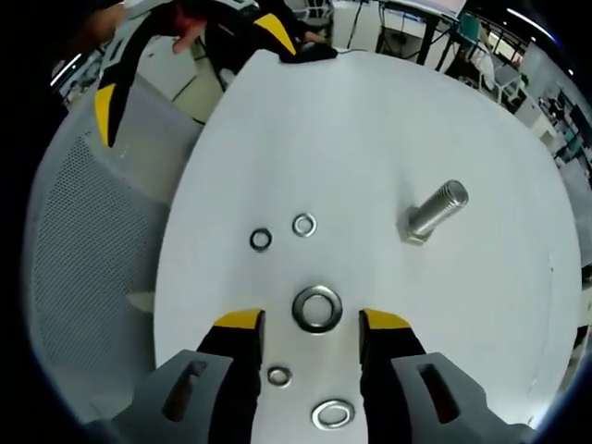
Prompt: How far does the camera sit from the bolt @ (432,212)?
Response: 10.9 cm

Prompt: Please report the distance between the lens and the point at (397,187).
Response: 16.5 cm

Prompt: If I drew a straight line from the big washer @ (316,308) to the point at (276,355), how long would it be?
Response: 4.8 cm

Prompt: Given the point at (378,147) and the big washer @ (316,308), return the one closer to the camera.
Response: The big washer @ (316,308)

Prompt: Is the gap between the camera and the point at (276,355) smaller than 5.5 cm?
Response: No

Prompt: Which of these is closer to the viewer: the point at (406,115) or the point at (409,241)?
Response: The point at (409,241)

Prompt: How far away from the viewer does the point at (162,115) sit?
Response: 15.4 cm

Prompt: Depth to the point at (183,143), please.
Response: 19.2 cm

